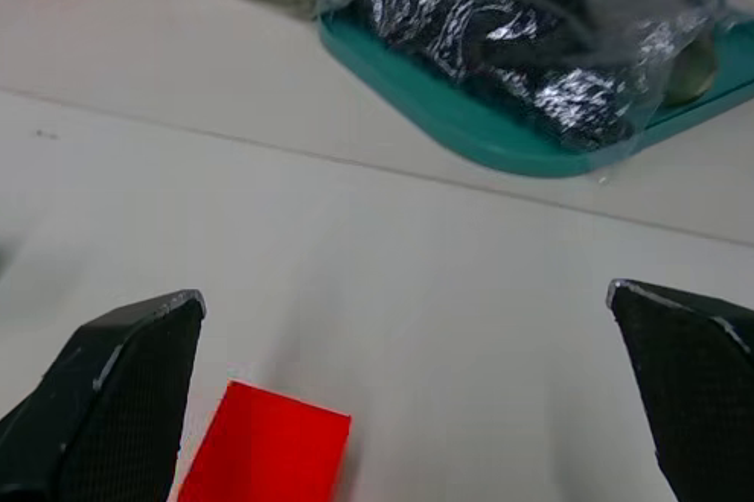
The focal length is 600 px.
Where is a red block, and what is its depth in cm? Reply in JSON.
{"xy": [265, 498], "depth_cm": 11.7}
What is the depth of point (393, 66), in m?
0.298
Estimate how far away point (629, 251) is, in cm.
22.7
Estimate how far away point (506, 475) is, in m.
0.152
